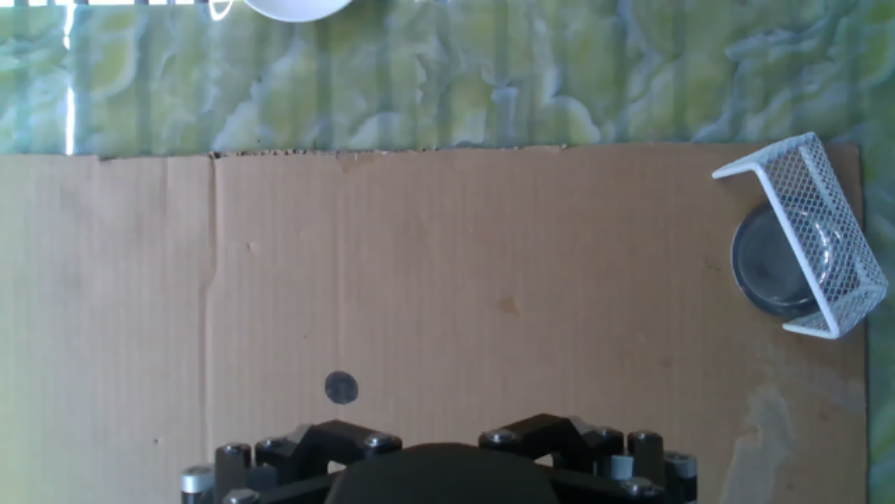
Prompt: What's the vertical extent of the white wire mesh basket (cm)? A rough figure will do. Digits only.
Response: 6

